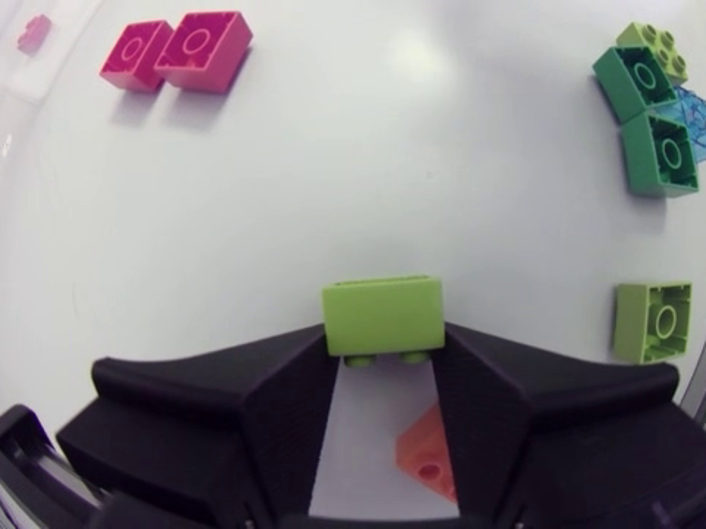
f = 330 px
the orange brick at pixel (428, 454) z-depth	9.4 cm
the lime green brick at pixel (386, 315) distance from viewpoint	8.6 cm
proximity winner the spot at pixel (241, 171) vs the spot at pixel (431, 334)	the spot at pixel (431, 334)
camera range to the spot at pixel (341, 303)	8.7 cm
d(the lime green brick at pixel (386, 315), the spot at pixel (440, 506))	10.1 cm
depth reading for the spot at pixel (440, 506)	11.4 cm
